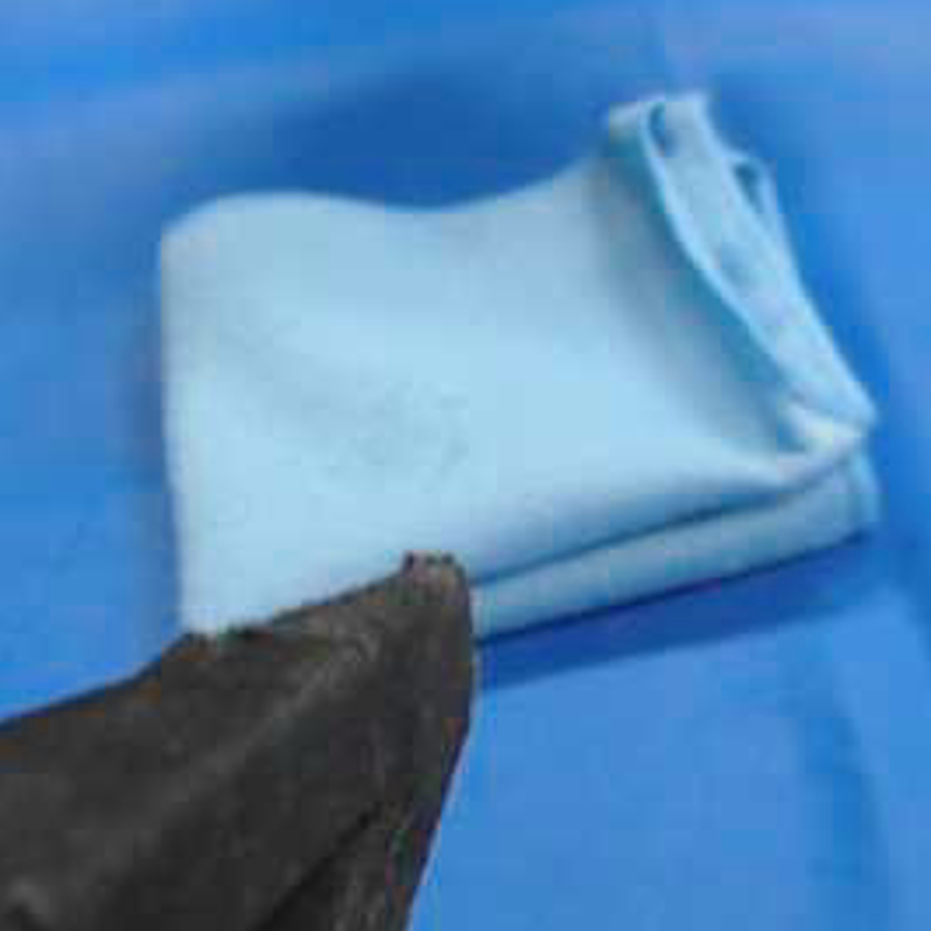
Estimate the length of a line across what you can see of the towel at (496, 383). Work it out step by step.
Physical span: about 14.5 cm
Opposite edges: (168, 460), (812, 311)
Span in pixels = sqrt((812 - 168)^2 + (460 - 311)^2) = 661 px
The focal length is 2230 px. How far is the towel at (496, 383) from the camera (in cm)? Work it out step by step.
Distance from the camera = focal length * physical span / span in pixels = 2230 * 14.5 / 661 = 48.9 cm
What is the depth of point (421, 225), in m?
0.551
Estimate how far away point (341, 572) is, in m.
0.446
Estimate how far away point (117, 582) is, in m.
0.485
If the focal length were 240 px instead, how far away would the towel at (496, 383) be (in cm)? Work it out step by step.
Distance from the camera = focal length * physical span / span in pixels = 240 * 14.5 / 661 = 5.3 cm
